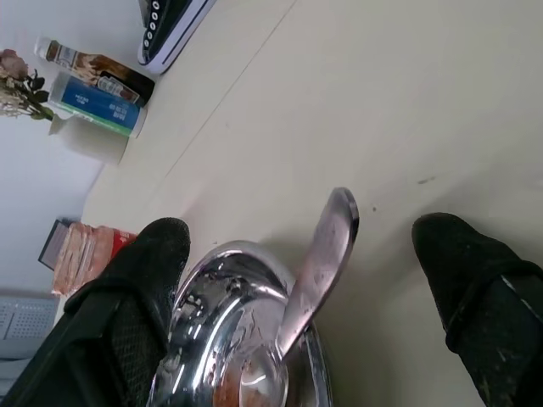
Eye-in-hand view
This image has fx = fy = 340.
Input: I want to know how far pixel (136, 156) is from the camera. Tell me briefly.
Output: Around 22.3in.
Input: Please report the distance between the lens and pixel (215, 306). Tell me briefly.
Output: 6.9in from the camera.
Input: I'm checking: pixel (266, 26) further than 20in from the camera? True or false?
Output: false
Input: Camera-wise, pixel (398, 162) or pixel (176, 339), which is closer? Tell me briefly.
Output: Looks like pixel (398, 162).
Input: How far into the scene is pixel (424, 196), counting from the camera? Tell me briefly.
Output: Maybe 4.5in.
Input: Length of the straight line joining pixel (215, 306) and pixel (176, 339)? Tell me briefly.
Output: About 1.0in, straight-line.
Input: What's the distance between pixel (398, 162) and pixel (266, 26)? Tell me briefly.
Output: Around 8.2in.
